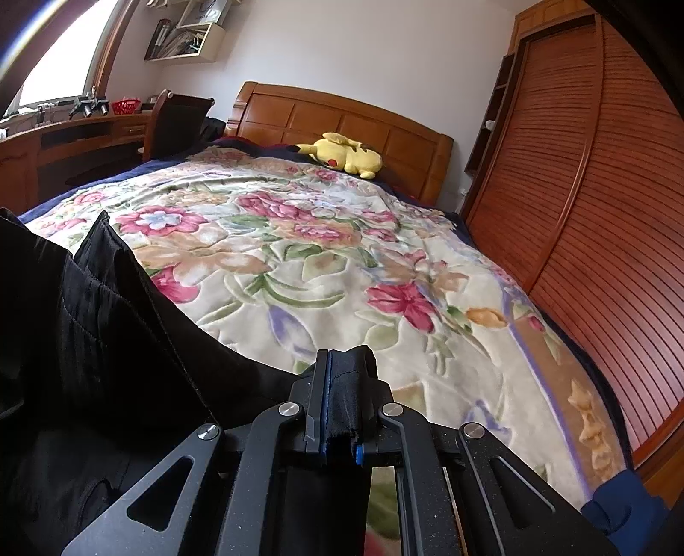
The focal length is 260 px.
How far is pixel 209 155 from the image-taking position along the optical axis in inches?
43.86

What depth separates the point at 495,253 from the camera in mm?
1018

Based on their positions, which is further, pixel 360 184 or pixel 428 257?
pixel 360 184

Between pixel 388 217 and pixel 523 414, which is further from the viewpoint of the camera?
pixel 388 217

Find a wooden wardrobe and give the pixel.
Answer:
(599, 214)

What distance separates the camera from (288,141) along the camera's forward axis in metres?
1.462

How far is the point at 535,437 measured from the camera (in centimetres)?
27.4

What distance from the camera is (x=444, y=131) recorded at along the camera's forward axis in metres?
1.491

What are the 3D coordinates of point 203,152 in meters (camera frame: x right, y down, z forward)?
(-0.729, -0.729, 1.117)

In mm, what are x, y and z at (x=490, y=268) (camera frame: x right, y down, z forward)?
(441, -65, 686)

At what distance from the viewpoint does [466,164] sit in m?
1.593

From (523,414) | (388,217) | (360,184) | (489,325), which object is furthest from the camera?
(360,184)

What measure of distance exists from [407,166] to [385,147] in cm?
18.9

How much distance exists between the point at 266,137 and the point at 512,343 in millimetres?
1699

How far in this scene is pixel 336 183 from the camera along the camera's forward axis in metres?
1.255

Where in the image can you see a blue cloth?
(620, 505)

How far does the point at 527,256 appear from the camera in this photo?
0.803 metres

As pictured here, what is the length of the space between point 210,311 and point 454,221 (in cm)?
135.4

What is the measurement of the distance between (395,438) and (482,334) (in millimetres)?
490
